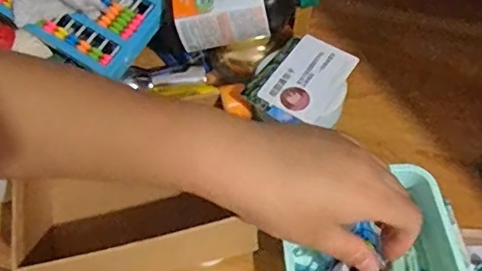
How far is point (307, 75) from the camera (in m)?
0.461
